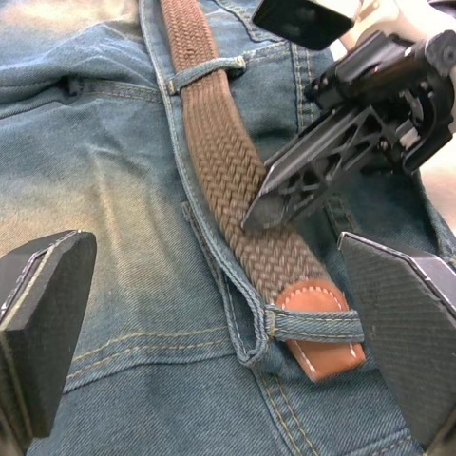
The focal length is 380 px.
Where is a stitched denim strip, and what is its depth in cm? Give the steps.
Pixel: (235, 66)
Edges: (168, 84), (245, 62)
Size in the image = sqrt((245 - 168)**2 + (84 - 62)**2) = 80 px
Real size ~ 5.2 cm
Depth = focal length * real size / size in the image = 380 * 5.2 / 80 = 24.7 cm
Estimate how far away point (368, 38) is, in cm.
15.6
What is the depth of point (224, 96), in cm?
22.1
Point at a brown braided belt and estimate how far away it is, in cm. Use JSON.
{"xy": [279, 265], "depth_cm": 16.6}
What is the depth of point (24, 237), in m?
0.197
